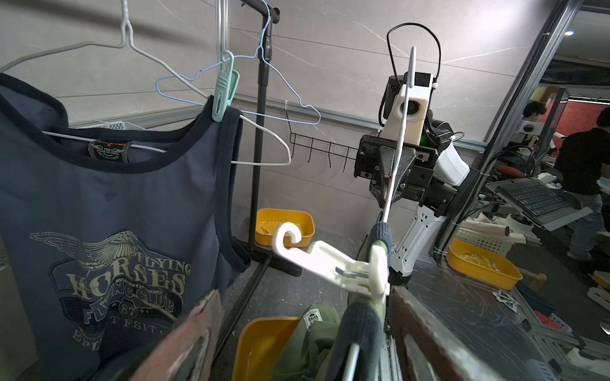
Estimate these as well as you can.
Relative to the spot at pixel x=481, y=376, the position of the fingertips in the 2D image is higher.
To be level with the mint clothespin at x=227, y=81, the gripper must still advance 19.4 cm.
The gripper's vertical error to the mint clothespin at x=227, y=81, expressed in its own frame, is 7.5 cm up.
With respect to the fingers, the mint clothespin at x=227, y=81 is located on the left.
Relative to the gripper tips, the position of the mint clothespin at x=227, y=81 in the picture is higher.
